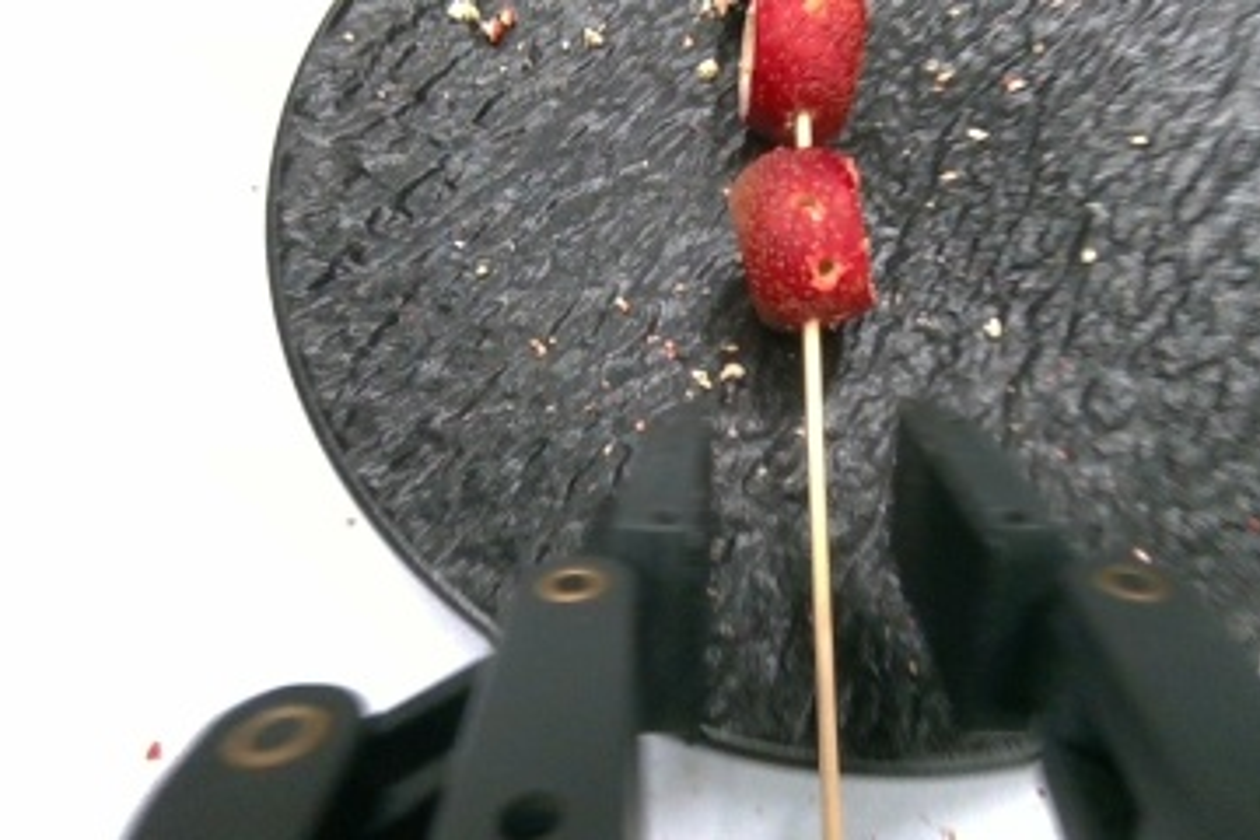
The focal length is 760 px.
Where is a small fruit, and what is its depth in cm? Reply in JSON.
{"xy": [792, 194], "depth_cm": 10.0}
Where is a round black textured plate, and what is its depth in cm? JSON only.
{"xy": [1139, 264], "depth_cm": 15.1}
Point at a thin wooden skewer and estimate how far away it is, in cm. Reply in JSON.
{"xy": [831, 778], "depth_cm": 10.2}
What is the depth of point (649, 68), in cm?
15.8
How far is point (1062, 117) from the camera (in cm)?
16.4
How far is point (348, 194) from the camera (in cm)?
13.1
